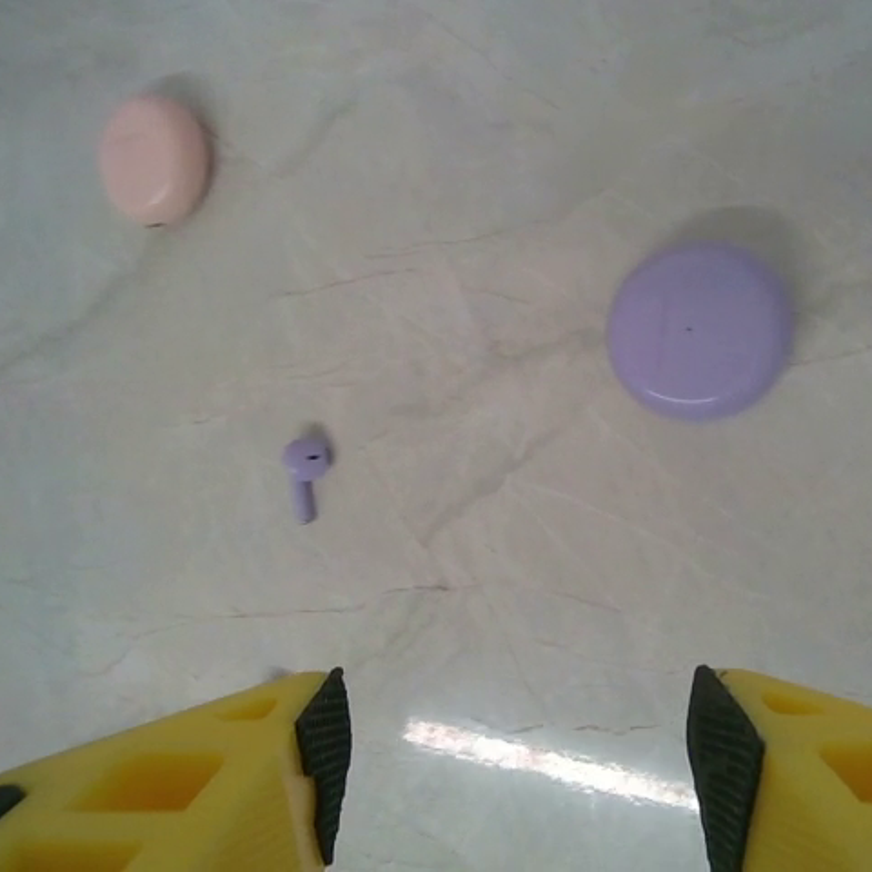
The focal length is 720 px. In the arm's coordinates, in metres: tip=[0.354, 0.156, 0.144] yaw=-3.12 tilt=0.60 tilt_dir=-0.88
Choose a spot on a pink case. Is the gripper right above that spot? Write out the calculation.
Pink case: at (155, 160)
Going straight down, the gripper lands at: (686, 556)
Gap right in the image ≈ -0.193 m
Gap up in the image ≈ 0.143 m
Image right, in the arm's axes = (cos(yaw), sin(yaw)) = (cos(-3.12), sin(-3.12)) = (-1.000, -0.022)
Image up, in the arm's axes = (-sin(yaw), cos(yaw)) = (0.022, -1.000)
Move = gap right × image right + gap up × image up = -0.193 × (-1.000, -0.022) + 0.143 × (0.022, -1.000) = (0.196, -0.139) m
Goal = tip + move = (0.354, 0.156) + (0.196, -0.139) = (0.550, 0.017) m
Distance to move = √(0.196² + (-0.139)²) = 0.240 m
Lined up (within 0.02 m)? 0.240 ≥ 0.02, so no
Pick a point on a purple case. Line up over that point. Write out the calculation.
Purple case: at (700, 331)
Going straight down, the gripper lands at: (686, 556)
Gap right in the image ≈ 0.008 m
Gap up in the image ≈ 0.063 m
Image right, in the arm's axes = (cos(yaw), sin(yaw)) = (cos(-3.12), sin(-3.12)) = (-1.000, -0.022)
Image up, in the arm's axes = (-sin(yaw), cos(yaw)) = (0.022, -1.000)
Move = gap right × image right + gap up × image up = 0.008 × (-1.000, -0.022) + 0.063 × (0.022, -1.000) = (-0.007, -0.063) m
Goal = tip + move = (0.354, 0.156) + (-0.007, -0.063) = (0.347, 0.093) m
Distance to move = √((-0.007)² + (-0.063)²) = 0.063 m
Lined up already (within 0.02 m)? 0.063 ≥ 0.02, so no
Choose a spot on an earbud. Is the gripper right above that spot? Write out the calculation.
Earbud: at (306, 467)
Going straight down, the gripper lands at: (686, 556)
Gap right in the image ≈ -0.134 m
Gap up in the image ≈ 0.026 m
Image right, in the arm's axes = (cos(yaw), sin(yaw)) = (cos(-3.12), sin(-3.12)) = (-1.000, -0.022)
Image up, in the arm's axes = (-sin(yaw), cos(yaw)) = (0.022, -1.000)
Move = gap right × image right + gap up × image up = -0.134 × (-1.000, -0.022) + 0.026 × (0.022, -1.000) = (0.135, -0.023) m
Goal = tip + move = (0.354, 0.156) + (0.135, -0.023) = (0.489, 0.133) m
Distance to move = √(0.135² + (-0.023)²) = 0.137 m
Lined up (within 0.02 m)? 0.137 ≥ 0.02, so no
